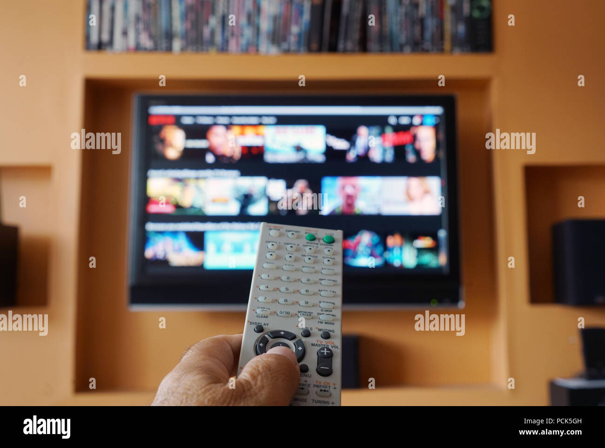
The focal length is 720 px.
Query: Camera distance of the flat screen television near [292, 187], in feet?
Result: It's about 6.2 feet away.
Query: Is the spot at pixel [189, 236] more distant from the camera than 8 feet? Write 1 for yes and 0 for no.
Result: 0
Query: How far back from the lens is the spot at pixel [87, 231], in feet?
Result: Roughly 6.5 feet.
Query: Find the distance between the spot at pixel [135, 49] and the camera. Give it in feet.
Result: Its depth is about 6.4 feet.
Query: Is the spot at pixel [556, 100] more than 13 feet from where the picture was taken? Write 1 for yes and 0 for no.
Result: 0
